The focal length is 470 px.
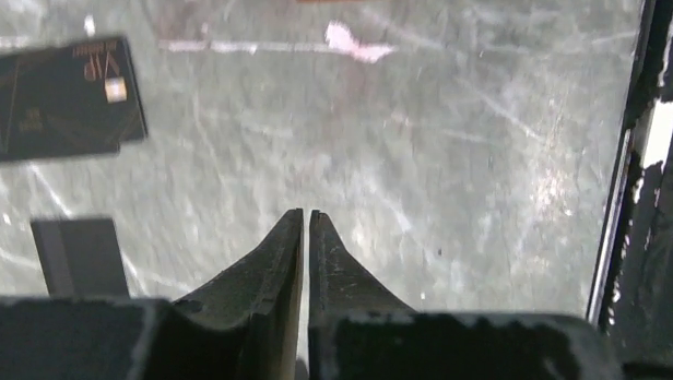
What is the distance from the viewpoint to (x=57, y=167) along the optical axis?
0.256 m

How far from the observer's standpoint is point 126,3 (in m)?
0.223

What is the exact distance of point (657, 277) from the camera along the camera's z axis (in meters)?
0.229

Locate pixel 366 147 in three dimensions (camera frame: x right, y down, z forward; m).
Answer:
(0.014, -0.021, 0.229)

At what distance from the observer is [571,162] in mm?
219

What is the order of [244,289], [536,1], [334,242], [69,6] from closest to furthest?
[244,289] → [334,242] → [536,1] → [69,6]

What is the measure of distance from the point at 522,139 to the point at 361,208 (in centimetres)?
8.3

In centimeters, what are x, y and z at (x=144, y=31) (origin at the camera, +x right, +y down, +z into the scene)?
(-9.4, -7.8, 22.6)

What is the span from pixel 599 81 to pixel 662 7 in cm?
3.7

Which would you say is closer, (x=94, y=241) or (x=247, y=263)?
(x=247, y=263)

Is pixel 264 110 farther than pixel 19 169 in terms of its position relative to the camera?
No

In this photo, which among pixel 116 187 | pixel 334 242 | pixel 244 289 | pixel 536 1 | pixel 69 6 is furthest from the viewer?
pixel 116 187

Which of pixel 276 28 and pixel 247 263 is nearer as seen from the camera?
pixel 247 263

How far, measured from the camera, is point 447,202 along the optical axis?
232mm

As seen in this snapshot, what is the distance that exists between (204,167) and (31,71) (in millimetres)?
104

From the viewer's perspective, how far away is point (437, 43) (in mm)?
210

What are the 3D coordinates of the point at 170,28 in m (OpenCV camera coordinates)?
(-0.081, -0.078, 0.224)

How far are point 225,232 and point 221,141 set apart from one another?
5.0cm

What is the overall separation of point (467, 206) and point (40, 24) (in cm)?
23.4

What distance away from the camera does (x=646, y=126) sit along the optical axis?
0.686ft

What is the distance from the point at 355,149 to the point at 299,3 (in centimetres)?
7.3

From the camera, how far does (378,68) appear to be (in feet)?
0.712

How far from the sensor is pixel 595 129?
0.698 ft
